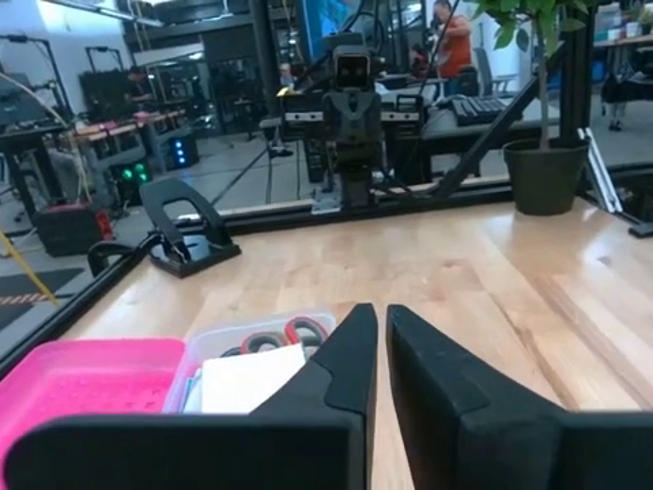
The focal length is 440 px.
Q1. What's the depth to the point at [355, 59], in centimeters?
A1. approx. 56.1 centimeters

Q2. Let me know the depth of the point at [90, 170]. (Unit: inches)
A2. approx. 156.1 inches

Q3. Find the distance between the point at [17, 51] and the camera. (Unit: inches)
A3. approx. 161.5 inches

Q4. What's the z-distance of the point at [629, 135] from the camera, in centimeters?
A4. approx. 406.2 centimeters

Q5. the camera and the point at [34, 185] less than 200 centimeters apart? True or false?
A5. false

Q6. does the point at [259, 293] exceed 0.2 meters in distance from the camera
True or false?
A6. true

